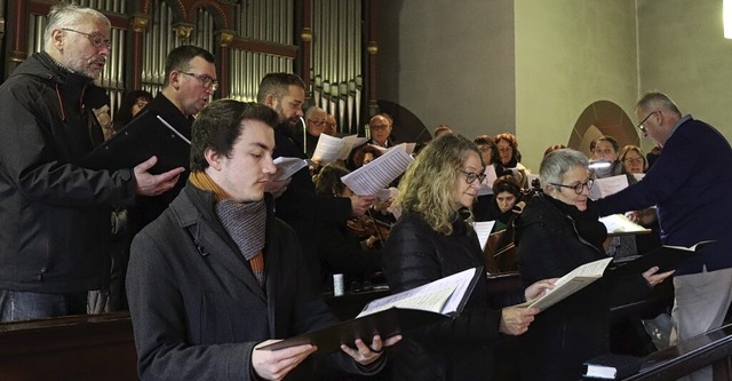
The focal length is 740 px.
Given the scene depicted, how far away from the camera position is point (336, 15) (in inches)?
311

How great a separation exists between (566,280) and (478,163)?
1.71 ft

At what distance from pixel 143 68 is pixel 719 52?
635cm

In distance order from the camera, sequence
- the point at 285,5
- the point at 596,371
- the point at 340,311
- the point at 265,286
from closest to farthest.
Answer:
1. the point at 265,286
2. the point at 596,371
3. the point at 340,311
4. the point at 285,5

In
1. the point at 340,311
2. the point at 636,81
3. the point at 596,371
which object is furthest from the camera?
the point at 636,81

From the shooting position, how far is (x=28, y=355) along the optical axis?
197 centimetres

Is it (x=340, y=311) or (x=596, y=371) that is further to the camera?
(x=340, y=311)

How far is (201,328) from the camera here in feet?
5.30

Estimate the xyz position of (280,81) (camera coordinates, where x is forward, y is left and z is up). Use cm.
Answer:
(316, 36, 46)

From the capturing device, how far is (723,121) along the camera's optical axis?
8.45 meters

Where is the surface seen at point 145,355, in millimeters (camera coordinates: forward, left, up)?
(1535, 456, -341)

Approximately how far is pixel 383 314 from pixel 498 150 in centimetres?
442

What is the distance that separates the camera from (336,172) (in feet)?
13.6

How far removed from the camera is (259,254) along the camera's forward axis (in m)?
1.73

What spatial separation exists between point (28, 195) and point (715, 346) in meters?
2.24

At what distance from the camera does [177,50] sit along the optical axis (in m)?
2.88

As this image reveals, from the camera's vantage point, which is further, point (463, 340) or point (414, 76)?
point (414, 76)

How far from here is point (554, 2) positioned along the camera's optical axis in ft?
26.0

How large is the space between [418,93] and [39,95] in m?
6.22

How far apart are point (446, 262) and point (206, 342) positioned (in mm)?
957

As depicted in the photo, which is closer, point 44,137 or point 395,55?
point 44,137

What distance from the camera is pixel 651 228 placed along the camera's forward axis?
5137 millimetres

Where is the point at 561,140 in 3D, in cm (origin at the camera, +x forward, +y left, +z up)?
(798, -210, 54)
